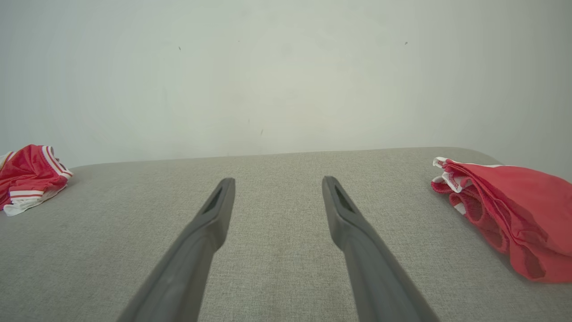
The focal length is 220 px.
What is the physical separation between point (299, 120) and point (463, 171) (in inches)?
17.44

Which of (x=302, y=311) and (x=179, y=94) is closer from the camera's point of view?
(x=302, y=311)

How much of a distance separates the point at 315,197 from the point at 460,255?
176 mm

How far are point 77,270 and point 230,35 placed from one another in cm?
56.6

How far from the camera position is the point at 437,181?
291 mm

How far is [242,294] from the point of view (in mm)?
204

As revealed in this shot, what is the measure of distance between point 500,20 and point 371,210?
59.9 cm

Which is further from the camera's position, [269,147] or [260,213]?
[269,147]

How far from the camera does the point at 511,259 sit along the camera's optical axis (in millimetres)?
188

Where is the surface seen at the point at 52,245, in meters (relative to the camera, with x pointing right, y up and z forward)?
(-0.316, -0.092, 0.278)

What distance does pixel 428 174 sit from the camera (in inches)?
13.60

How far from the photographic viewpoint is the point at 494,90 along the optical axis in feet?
1.773

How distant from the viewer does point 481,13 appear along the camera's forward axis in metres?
0.471

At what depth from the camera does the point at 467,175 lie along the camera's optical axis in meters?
0.242

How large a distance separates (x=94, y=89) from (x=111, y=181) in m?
0.421

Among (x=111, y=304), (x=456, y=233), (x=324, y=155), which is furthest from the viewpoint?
(x=324, y=155)

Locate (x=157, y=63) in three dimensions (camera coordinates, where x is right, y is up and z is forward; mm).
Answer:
(-353, 316, 592)

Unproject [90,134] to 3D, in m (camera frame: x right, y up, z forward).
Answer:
(-0.656, 0.144, 0.711)

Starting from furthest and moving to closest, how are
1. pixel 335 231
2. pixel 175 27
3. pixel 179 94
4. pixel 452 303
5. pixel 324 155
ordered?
pixel 179 94 → pixel 175 27 → pixel 324 155 → pixel 452 303 → pixel 335 231

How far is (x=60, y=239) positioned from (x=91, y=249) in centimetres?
6.9

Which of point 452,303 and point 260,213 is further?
point 260,213

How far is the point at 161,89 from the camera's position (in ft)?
2.045

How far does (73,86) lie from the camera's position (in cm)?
64.3
